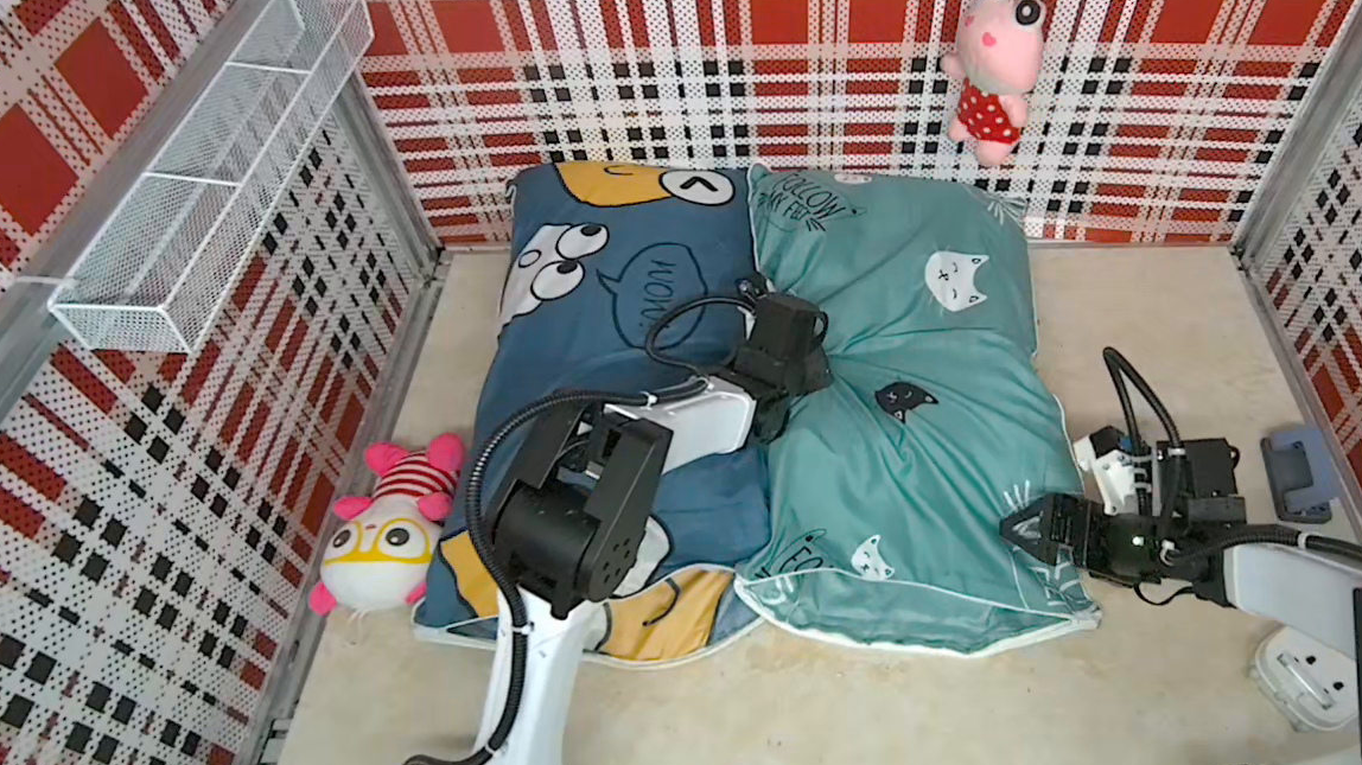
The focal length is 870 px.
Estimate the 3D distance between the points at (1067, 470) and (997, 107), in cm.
41.2
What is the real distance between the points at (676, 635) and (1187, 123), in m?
0.89
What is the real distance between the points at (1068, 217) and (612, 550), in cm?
91.1
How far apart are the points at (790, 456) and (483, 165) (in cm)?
61.0
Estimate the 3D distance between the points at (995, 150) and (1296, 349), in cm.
52.1
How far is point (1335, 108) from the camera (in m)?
1.05
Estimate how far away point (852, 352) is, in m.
1.04
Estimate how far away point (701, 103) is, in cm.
111.3
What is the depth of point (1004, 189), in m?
1.23
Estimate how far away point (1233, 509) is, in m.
0.74
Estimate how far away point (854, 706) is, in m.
0.84
